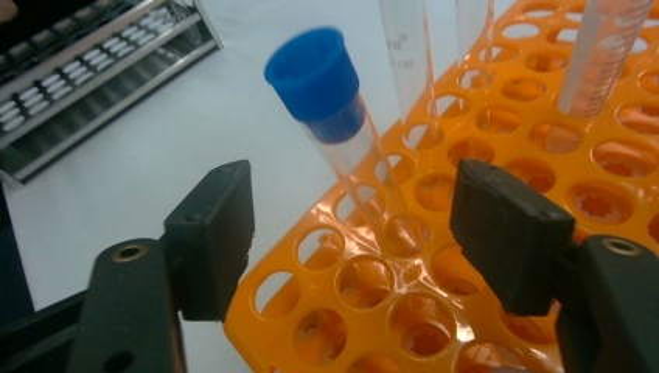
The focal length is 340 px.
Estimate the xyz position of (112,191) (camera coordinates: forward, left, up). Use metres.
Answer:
(0.266, 0.171, -0.005)

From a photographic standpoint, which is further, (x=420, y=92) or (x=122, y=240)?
(x=122, y=240)

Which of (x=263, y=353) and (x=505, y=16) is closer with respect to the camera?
(x=263, y=353)

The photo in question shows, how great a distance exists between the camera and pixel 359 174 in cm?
8.6

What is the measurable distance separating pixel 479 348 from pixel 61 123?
379mm

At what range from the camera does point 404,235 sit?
116 millimetres

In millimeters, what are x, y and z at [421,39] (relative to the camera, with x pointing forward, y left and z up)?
(116, -32, 51)

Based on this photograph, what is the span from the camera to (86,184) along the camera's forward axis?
0.28m

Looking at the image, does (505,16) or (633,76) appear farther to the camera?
(505,16)

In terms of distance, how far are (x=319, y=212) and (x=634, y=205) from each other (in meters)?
0.11

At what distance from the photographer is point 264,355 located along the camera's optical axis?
0.352 ft

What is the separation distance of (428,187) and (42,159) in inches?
13.32

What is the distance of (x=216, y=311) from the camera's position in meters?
0.07

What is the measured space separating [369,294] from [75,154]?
0.33 m

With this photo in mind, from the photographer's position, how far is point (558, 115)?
5.31 inches

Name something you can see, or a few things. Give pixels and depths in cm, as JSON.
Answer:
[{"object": "orange plastic tube rack", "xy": [499, 117], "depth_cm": 14.7}]

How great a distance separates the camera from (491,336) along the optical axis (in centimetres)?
9.4

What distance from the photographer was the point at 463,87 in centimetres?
16.1
